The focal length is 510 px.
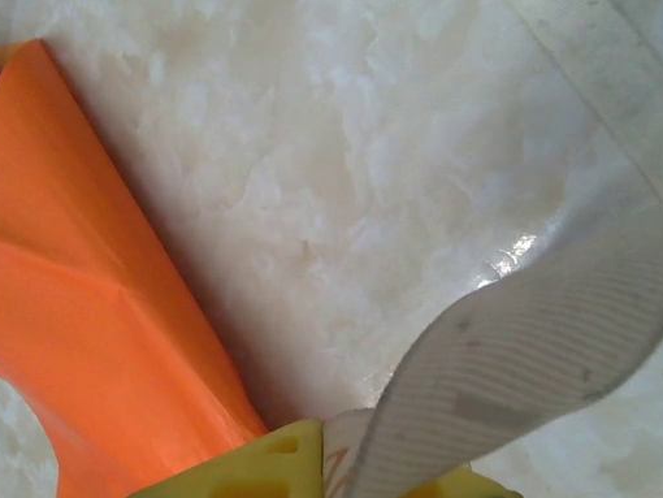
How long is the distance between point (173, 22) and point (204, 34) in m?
0.022

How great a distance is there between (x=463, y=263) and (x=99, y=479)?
310 millimetres

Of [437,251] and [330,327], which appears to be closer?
[437,251]

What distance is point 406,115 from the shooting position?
0.729ft

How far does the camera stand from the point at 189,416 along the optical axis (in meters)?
0.257

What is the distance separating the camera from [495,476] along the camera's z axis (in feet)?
0.800

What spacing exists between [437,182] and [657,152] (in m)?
0.081

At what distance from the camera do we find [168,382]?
0.845 ft

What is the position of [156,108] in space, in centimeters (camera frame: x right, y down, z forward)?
(-9.9, -7.9, 28.5)

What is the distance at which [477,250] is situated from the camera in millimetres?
222

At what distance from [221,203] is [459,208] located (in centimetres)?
12.9

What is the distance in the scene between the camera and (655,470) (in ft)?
0.689

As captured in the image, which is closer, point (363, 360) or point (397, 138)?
point (397, 138)

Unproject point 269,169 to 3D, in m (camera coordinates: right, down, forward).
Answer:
(-0.032, -0.040, 0.260)

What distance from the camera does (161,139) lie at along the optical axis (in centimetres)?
28.9

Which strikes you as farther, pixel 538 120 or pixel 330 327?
pixel 330 327

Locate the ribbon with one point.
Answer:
(537, 340)

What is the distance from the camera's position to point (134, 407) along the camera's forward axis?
0.272 m
